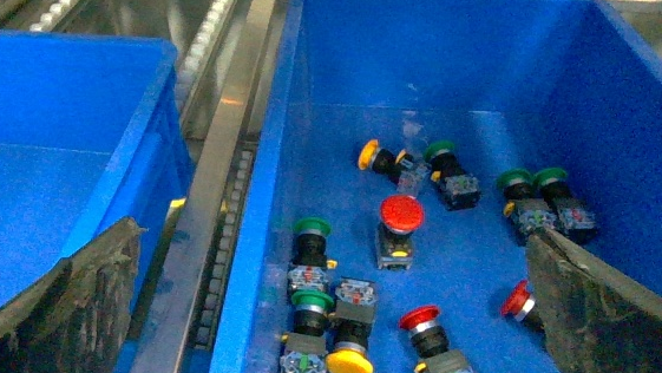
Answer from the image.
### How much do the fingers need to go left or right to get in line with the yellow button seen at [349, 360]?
right: 4.2 cm

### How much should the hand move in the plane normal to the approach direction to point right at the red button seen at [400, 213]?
right: 10.3 cm, down: 22.2 cm

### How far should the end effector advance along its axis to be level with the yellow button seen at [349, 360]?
14.9 cm

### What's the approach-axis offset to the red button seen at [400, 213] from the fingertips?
27.2 cm

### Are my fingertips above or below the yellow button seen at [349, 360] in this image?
above

